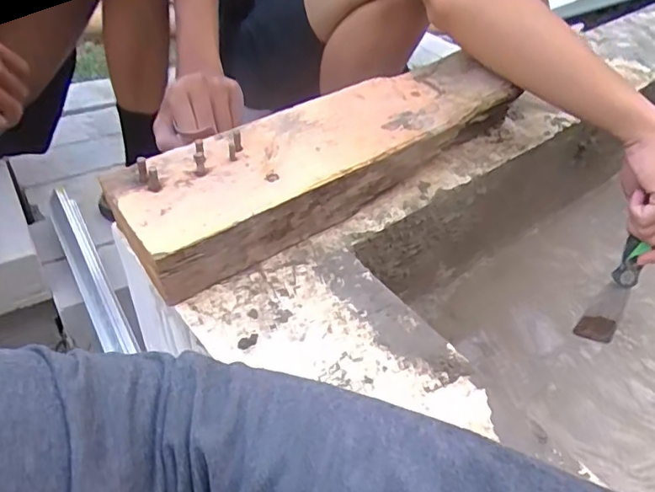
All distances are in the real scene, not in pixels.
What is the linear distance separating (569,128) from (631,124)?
0.14m

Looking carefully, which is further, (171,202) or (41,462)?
(171,202)

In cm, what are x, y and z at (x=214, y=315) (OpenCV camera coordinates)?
(-9.6, 5.9, 47.2)

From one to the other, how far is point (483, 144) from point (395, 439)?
57.6 cm

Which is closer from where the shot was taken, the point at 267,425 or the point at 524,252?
the point at 267,425

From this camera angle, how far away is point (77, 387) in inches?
8.22

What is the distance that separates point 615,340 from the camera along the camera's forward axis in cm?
76.2

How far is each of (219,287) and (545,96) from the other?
50.6 cm

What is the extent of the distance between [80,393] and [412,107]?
53.3 cm

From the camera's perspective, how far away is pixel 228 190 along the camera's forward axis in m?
0.51

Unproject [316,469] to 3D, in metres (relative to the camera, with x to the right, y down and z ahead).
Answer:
(-0.004, 0.079, 0.196)

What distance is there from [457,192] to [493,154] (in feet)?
0.31

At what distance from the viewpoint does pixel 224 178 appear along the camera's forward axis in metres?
0.52

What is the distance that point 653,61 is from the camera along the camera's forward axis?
95.3cm

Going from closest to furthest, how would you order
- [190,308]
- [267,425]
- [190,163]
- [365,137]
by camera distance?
[267,425]
[190,308]
[190,163]
[365,137]

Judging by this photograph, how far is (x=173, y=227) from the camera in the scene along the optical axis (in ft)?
1.55

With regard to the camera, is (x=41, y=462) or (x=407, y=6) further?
(x=407, y=6)

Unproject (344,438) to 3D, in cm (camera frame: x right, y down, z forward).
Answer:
(0.6, 7.0, 20.2)

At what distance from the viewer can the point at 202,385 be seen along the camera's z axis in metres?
0.23

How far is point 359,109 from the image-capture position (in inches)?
24.97

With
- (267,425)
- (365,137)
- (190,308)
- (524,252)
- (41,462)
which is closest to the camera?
(41,462)

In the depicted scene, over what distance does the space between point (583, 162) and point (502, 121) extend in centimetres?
22.8

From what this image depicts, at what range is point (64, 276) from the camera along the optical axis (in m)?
0.96
